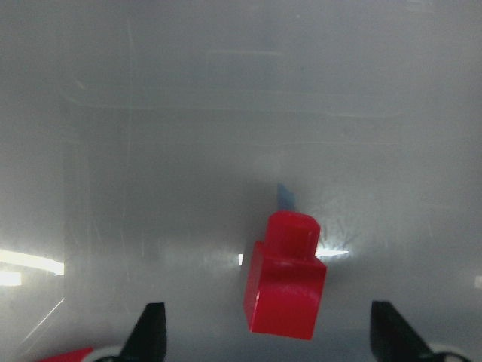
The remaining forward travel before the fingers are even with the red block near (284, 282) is 6 mm.
